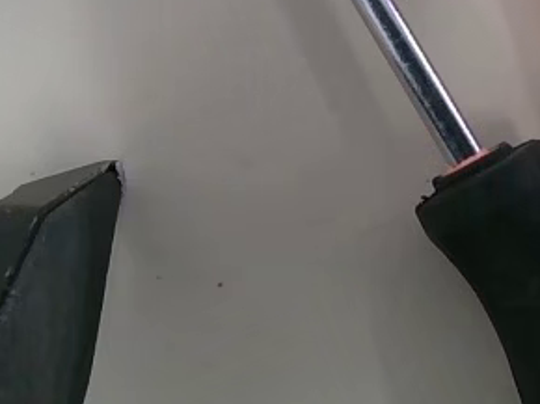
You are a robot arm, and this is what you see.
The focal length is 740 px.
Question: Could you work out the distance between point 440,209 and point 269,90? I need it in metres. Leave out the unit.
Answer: 0.032

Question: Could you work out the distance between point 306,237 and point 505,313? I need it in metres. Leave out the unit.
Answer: 0.030

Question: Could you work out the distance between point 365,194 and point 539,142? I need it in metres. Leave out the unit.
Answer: 0.027

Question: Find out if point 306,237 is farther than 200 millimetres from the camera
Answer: no

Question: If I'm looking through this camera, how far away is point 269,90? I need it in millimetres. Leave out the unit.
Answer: 108

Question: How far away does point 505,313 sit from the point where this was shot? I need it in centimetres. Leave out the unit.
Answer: 9.1

